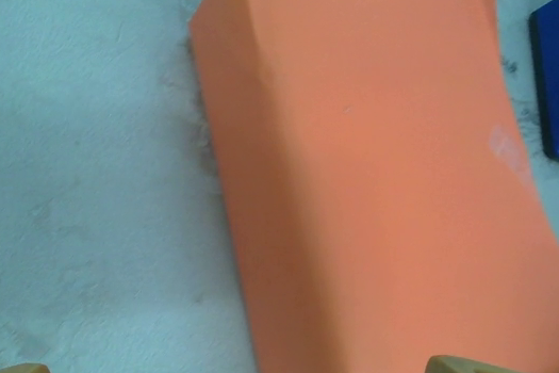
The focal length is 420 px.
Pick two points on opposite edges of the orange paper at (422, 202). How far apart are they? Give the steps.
Real size ≈ 15.7 cm
Endpoints: (234, 241), (531, 180)
Apparent size = √((531 - 234)² + (241 - 180)²) = 303 px
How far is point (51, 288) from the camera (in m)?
0.175
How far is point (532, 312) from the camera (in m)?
0.194
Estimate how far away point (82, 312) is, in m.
0.178
